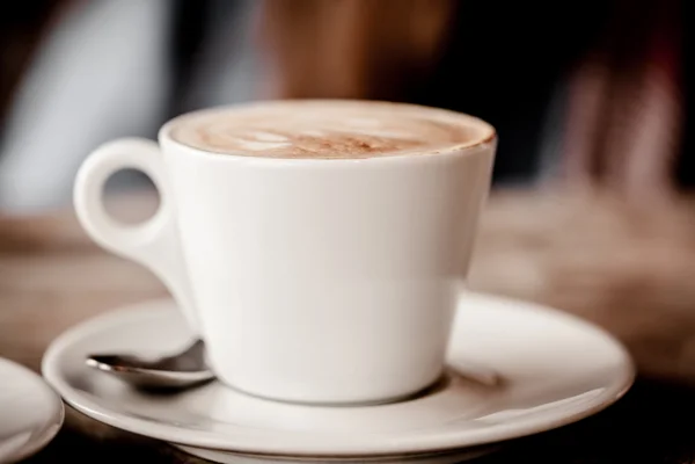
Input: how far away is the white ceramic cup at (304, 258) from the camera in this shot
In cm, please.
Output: 41.3 centimetres
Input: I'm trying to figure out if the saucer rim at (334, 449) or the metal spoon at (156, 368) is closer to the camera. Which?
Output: the saucer rim
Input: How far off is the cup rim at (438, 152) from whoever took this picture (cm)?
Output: 41.5 centimetres
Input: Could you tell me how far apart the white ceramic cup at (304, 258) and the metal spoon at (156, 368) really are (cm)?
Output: 5.8 centimetres
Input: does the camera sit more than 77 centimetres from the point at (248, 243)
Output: no
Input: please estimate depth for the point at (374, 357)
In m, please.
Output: 0.429 metres
